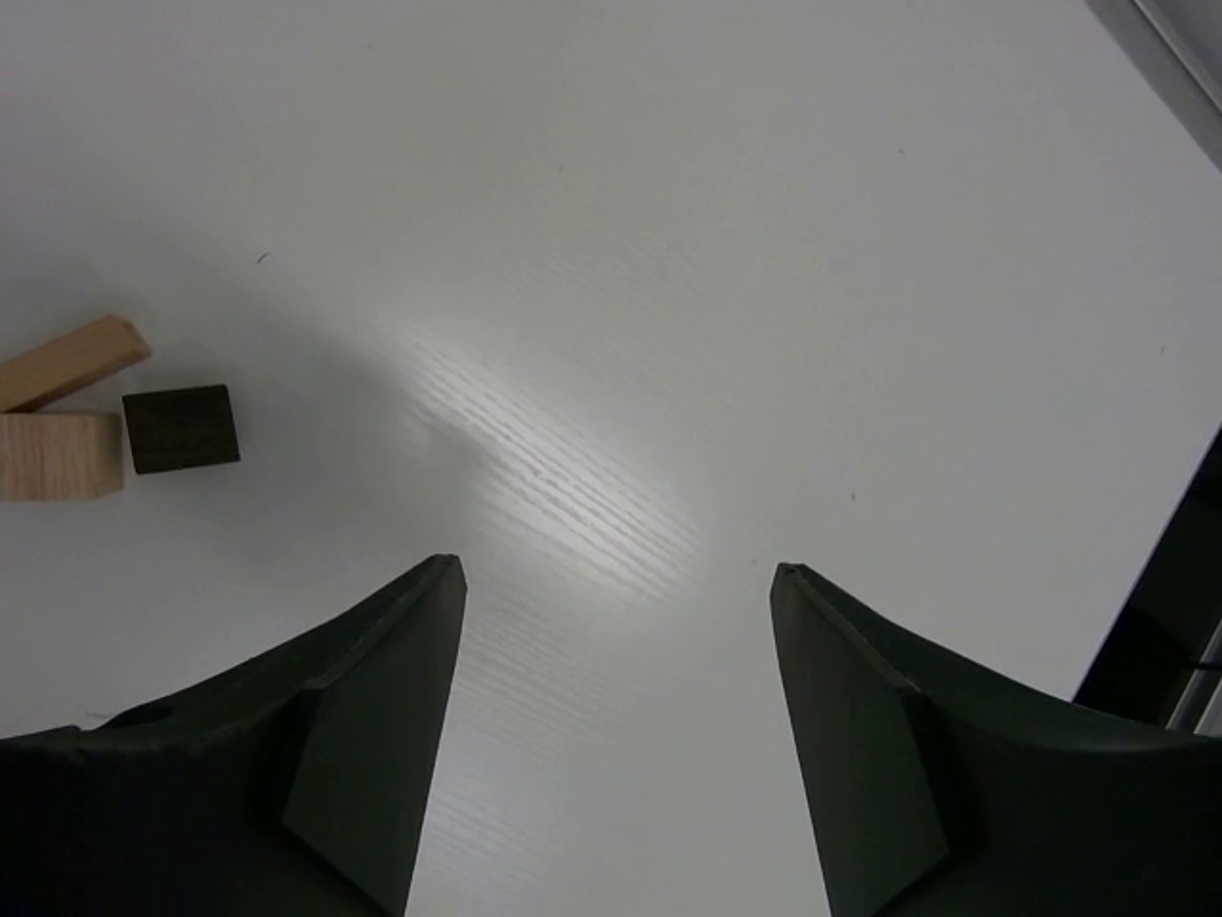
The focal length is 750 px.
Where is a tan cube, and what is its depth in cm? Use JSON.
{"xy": [58, 457], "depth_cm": 25.3}
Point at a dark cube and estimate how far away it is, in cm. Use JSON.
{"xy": [180, 428], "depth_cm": 27.4}
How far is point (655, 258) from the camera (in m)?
0.34
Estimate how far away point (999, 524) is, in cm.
41.8
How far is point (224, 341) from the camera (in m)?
0.29
